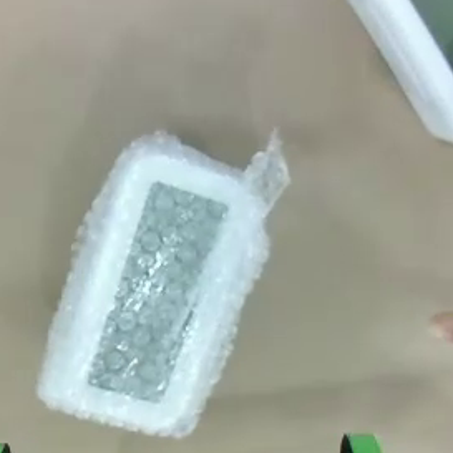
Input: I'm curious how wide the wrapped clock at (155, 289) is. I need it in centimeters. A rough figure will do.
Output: Roughly 9 cm.
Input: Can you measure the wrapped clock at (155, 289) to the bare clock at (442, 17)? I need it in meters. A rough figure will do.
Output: Roughly 0.21 m.
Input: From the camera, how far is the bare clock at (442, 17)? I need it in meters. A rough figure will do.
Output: Roughly 0.27 m.
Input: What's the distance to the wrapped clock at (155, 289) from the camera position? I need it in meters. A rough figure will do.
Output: Roughly 0.30 m.
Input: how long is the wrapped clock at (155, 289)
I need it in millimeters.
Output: Roughly 145 mm.
